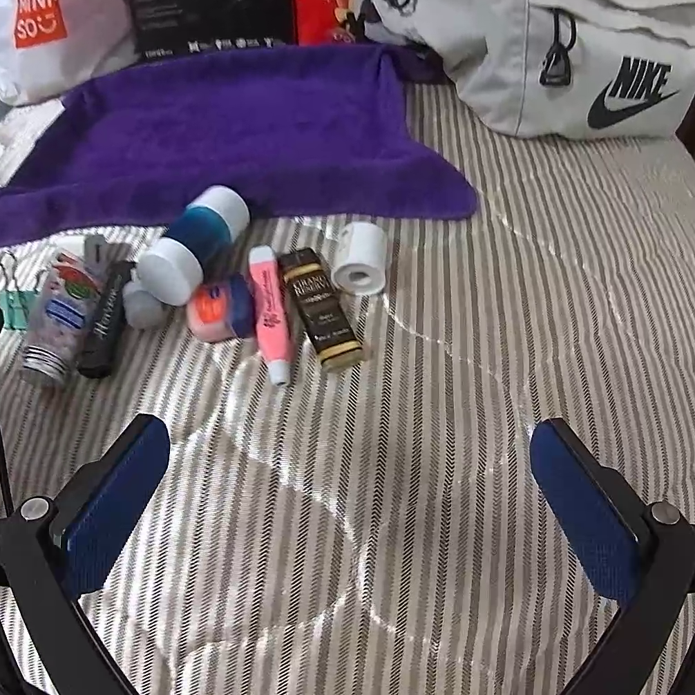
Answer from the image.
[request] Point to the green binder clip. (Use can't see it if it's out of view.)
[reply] (14, 304)
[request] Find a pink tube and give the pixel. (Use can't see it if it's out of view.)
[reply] (270, 311)
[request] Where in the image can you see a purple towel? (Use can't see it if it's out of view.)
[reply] (232, 131)
